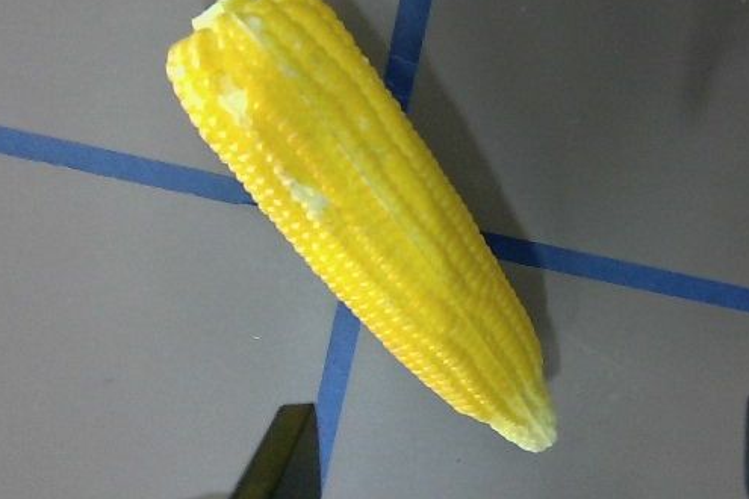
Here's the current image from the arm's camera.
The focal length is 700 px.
How far are the gripper fingertips from the corn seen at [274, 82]? Give it in millimeters.
=> 105 mm
